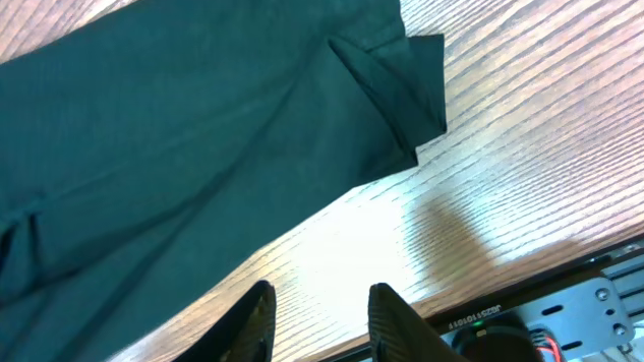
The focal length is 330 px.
Distance of pixel column 90, row 131 from the lens? Use a full sentence. From the viewpoint of this photo, pixel column 90, row 131 is 0.267 meters away.
Give me the range from the camera to pixel column 206, row 126. Use a full sentence. From the lens, pixel column 206, row 126 is about 0.261 meters away.
Please estimate how far pixel column 337, row 80 lies from pixel column 391, row 255. Use a full sentence. The distance from pixel column 337, row 80 to pixel column 391, row 255 is 0.154 meters.
Which of these is closer to the viewer: pixel column 337, row 80 or pixel column 391, row 255? Use a full sentence. From the camera's viewpoint, the closer of pixel column 337, row 80 and pixel column 391, row 255 is pixel column 337, row 80.
